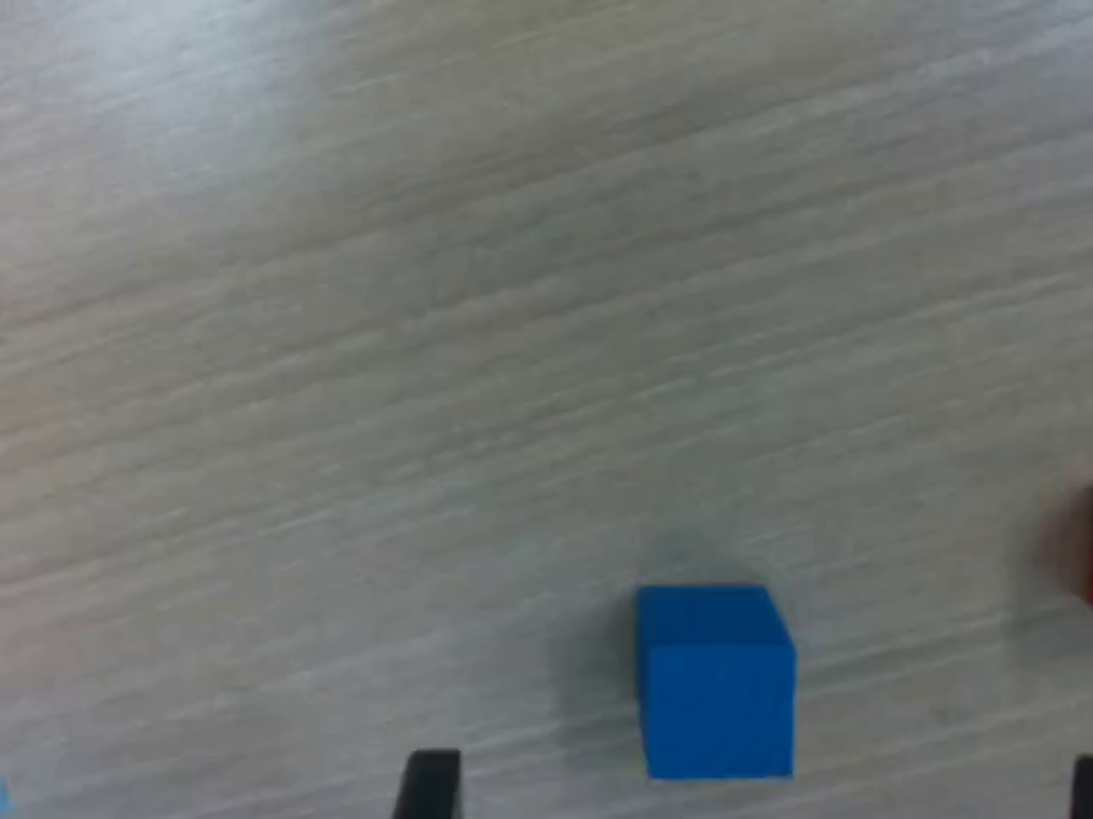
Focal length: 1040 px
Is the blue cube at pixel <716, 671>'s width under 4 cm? Yes.
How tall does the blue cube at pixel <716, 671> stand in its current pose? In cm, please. 2.7 cm.
